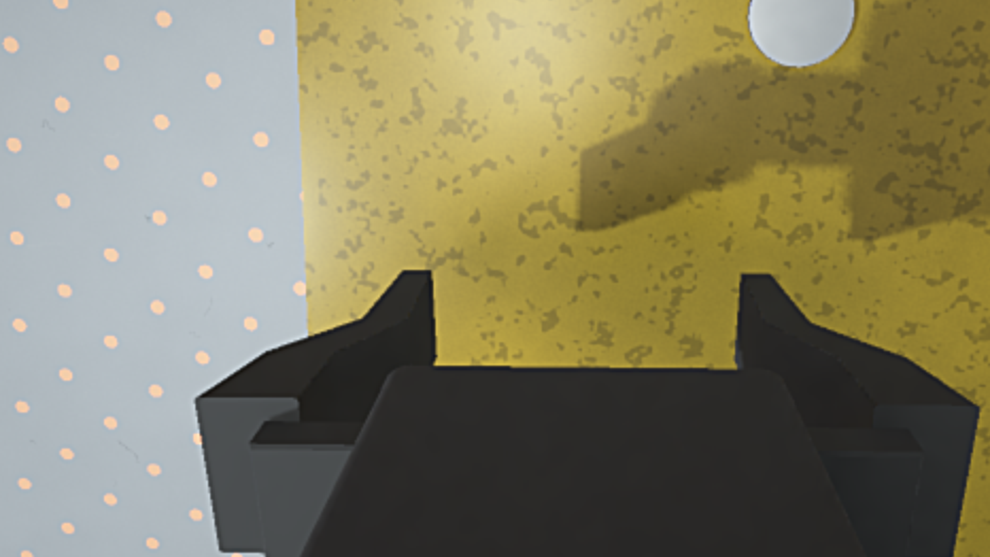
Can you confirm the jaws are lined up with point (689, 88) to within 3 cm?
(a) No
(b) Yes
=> a
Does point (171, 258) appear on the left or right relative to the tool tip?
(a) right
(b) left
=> b
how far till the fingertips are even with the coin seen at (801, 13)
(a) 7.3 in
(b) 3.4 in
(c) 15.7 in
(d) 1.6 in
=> d
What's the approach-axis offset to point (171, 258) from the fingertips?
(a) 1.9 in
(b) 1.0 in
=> a
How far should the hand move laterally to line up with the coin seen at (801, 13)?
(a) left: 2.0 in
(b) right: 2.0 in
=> b
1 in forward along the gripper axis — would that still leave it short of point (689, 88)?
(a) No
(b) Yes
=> b
